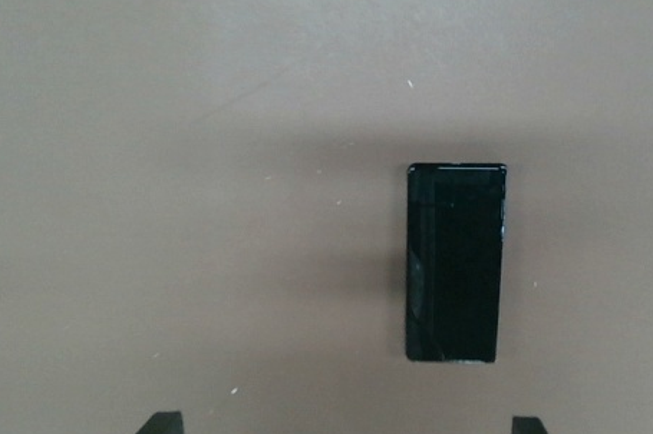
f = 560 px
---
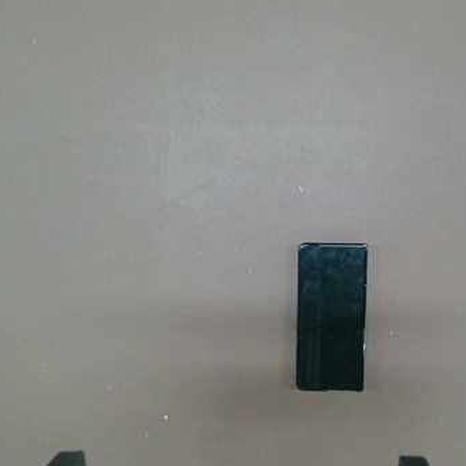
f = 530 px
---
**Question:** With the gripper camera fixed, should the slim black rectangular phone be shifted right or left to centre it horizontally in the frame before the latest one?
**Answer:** left

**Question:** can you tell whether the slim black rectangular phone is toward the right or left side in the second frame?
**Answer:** right

